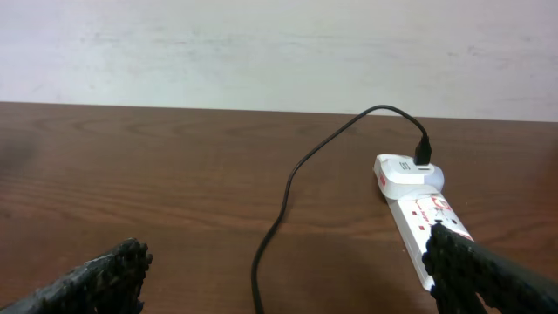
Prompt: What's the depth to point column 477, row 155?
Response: Along the camera's viewing axis, point column 477, row 155 is 46.9 cm out.

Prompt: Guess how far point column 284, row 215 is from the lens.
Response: The depth of point column 284, row 215 is 34.6 cm.

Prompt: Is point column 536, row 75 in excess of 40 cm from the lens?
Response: yes

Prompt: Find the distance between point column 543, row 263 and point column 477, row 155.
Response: The vector from point column 543, row 263 to point column 477, row 155 has a length of 22.0 cm.

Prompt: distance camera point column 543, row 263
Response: From where the picture was taken, point column 543, row 263 is about 28.9 cm away.

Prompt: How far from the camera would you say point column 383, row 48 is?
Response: By my estimate, point column 383, row 48 is 54.6 cm from the camera.

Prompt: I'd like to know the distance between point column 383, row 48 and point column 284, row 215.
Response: distance from point column 383, row 48 to point column 284, row 215 is roughly 39.7 cm

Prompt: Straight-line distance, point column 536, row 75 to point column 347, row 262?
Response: The 3D distance between point column 536, row 75 and point column 347, row 262 comes to 57.6 cm.

